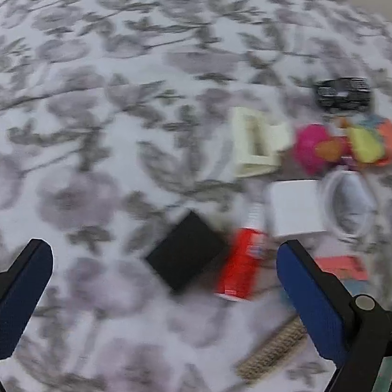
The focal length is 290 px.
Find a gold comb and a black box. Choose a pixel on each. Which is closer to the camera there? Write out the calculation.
Gold comb: at (271, 352), depth ≈ 16.3 cm
Black box: at (184, 258), depth ≈ 18.5 cm
Comparison: 16.3 < 18.5
Answer: gold comb
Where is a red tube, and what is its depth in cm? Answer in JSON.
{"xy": [242, 269], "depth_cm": 18.4}
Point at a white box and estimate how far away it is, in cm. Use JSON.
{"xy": [295, 209], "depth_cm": 19.6}
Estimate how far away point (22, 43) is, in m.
0.326
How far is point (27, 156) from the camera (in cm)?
25.3
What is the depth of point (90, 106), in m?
0.271
